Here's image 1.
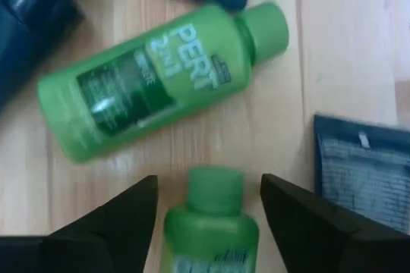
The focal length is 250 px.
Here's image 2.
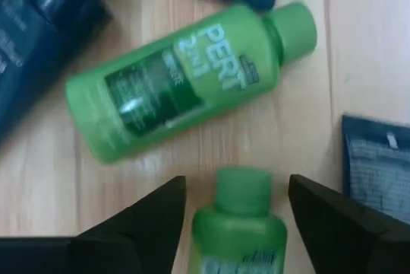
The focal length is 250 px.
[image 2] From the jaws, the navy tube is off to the right as seen in the photo.
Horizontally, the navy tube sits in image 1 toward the right.
